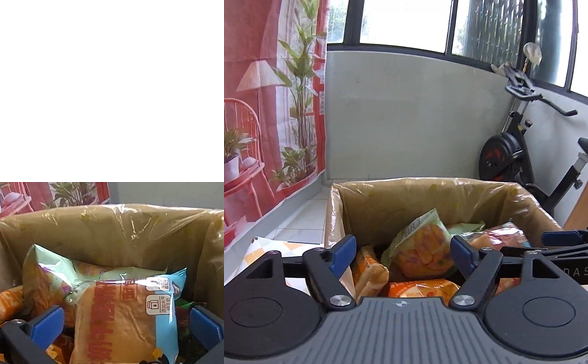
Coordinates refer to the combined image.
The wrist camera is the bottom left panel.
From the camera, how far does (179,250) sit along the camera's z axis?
0.789 feet

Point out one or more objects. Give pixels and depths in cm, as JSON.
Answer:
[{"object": "box", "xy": [115, 214], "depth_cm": 25.2}]

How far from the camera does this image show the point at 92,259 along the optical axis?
283mm

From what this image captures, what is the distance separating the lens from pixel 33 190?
39.79 inches

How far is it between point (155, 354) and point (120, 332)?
1.14 inches

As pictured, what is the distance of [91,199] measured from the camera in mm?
1287

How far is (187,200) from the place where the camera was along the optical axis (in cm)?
150.6

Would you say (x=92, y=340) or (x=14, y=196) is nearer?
(x=92, y=340)

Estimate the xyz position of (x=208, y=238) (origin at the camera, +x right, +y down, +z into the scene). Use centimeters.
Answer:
(9.6, -3.3, 21.7)

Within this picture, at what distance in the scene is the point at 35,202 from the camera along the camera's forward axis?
1043mm

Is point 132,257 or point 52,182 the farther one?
point 52,182

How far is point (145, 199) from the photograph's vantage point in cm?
158.4

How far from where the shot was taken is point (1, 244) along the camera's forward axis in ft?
0.956

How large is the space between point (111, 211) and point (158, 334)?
0.154 meters

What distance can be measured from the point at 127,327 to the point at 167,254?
4.63 inches

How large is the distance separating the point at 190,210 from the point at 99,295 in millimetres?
131

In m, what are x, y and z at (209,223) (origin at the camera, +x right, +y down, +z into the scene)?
(0.097, -0.049, 0.216)

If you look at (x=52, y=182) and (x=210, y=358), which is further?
(x=52, y=182)
